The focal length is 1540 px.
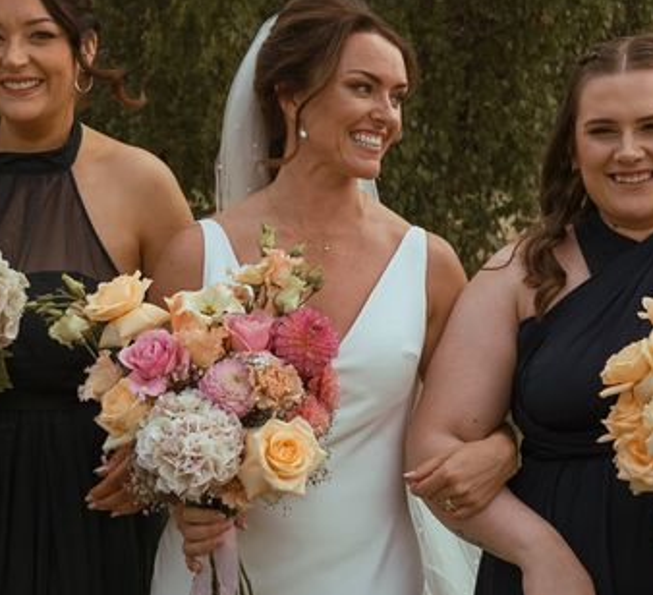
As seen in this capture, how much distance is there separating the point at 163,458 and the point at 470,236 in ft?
17.7

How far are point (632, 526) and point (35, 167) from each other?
74.0 inches

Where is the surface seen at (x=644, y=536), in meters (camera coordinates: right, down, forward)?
(0.67, 0.50, 3.32)

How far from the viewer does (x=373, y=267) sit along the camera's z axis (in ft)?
13.4

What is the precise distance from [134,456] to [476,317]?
2.75ft

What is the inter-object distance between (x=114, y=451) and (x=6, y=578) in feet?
2.12

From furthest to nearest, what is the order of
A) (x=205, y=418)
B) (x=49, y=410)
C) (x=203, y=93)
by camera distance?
(x=203, y=93)
(x=49, y=410)
(x=205, y=418)

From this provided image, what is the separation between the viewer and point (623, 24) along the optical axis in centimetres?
816

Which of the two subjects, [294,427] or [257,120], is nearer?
[294,427]

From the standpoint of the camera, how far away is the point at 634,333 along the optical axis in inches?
132

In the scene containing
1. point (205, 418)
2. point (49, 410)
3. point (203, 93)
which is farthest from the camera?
point (203, 93)

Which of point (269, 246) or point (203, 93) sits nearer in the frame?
point (269, 246)

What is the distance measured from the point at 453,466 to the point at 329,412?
11.8 inches

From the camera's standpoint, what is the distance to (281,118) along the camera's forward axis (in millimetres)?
4152

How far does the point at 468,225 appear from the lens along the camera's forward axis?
846cm

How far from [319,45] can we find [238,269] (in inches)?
29.7

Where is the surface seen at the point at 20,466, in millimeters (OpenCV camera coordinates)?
(-783, 432, 3937)

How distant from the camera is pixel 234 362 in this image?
3.28 m

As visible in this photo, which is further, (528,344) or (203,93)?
(203,93)

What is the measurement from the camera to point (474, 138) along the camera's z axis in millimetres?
8426

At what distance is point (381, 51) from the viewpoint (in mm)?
3964

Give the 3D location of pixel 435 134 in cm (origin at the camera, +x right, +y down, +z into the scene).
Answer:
(57, -86, 811)

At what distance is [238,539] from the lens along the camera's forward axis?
384cm
